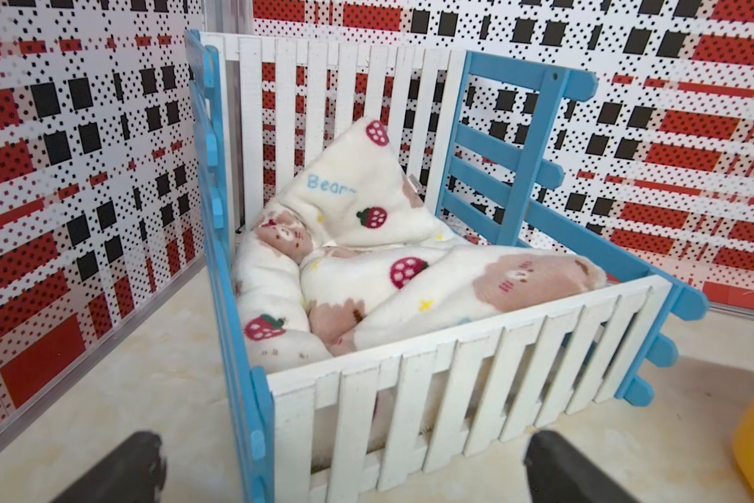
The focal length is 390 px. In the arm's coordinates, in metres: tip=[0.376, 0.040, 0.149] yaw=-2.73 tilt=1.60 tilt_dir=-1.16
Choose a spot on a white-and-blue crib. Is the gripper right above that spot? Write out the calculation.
White-and-blue crib: at (410, 403)
Spot straight below the gripper: below the picture
Offset right in the picture: about 0.043 m
Offset up in the picture: about 0.081 m
Picture right, in the arm's axes = (cos(yaw), sin(yaw)) = (cos(-2.73), sin(-2.73)) = (-0.916, -0.400)
Picture up, in the arm's axes = (-sin(yaw), cos(yaw)) = (0.400, -0.916)
Move = offset right * picture right + offset up * picture up = 0.043 * (-0.916, -0.400) + 0.081 * (0.400, -0.916) = (-0.007, -0.091) m
New position = tip + move = (0.376, 0.040) + (-0.007, -0.091) = (0.369, -0.051) m
Length of the move = sqrt((-0.007)^2 + (-0.091)^2) = 0.091 m
Lined up (within 0.02 m)? 0.091 >= 0.02, so no
